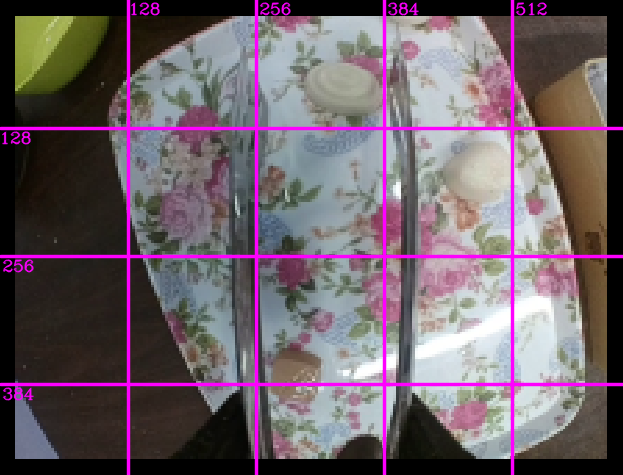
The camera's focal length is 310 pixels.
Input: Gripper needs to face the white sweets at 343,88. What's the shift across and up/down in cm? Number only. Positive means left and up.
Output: -1.0, +10.0
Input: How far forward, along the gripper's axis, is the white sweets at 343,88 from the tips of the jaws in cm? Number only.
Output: 9.0
